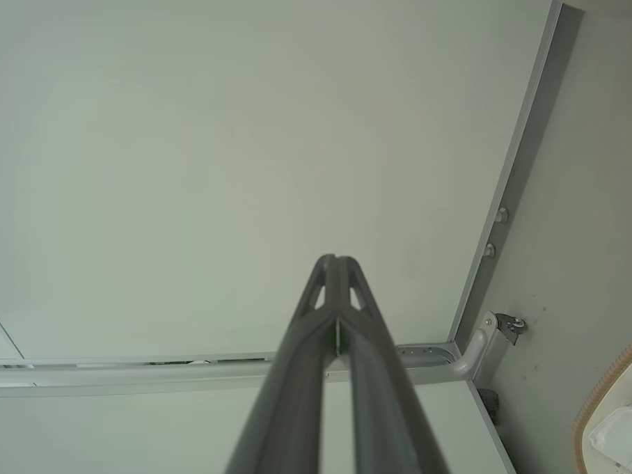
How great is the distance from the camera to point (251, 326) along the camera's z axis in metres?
0.868

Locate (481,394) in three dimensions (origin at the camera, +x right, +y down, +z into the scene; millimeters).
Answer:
(417, 398, 842)

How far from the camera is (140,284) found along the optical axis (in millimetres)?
780

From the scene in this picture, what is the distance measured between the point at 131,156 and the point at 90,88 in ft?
0.408

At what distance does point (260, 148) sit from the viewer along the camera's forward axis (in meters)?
0.636

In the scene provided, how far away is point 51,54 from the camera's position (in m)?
0.529

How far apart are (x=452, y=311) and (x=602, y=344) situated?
0.370 m

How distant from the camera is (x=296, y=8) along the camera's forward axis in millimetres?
522

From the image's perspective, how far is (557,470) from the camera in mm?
623

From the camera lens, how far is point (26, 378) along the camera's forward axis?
0.776 m

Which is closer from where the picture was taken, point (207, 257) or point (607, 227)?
point (607, 227)

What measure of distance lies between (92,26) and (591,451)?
912mm

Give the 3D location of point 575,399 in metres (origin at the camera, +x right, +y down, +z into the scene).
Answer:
(0.466, 0.291, 0.584)

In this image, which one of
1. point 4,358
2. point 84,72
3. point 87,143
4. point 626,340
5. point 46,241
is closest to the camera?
point 626,340

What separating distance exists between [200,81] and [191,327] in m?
0.581

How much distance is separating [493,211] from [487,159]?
0.126m

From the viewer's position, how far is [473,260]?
796mm

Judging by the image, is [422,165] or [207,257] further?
[207,257]

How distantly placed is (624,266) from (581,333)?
15.1 centimetres

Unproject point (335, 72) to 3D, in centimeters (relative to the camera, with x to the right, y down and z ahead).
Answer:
(3.4, -27.7, 57.2)

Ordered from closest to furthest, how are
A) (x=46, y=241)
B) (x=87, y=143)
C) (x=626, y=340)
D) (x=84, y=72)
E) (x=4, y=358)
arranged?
(x=626, y=340) → (x=84, y=72) → (x=87, y=143) → (x=46, y=241) → (x=4, y=358)

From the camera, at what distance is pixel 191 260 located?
0.750 meters

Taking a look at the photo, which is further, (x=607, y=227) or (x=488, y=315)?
(x=488, y=315)
